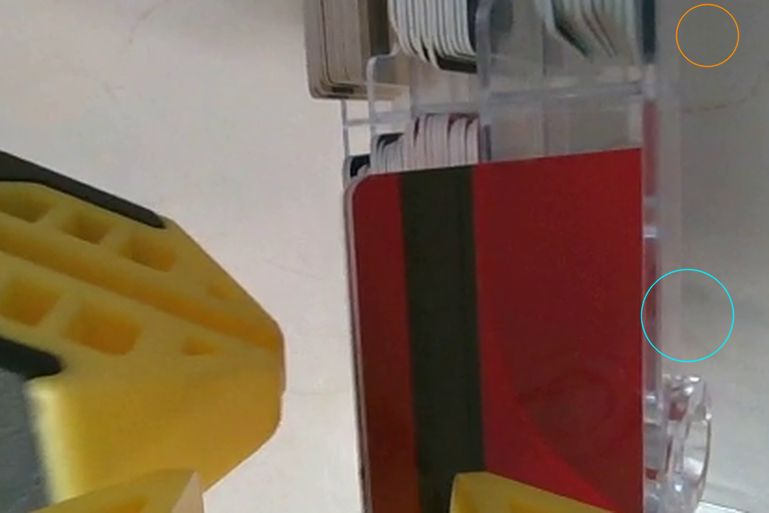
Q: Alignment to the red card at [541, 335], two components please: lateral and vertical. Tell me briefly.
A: Move 1.0 inches to the right and 0.9 inches up.
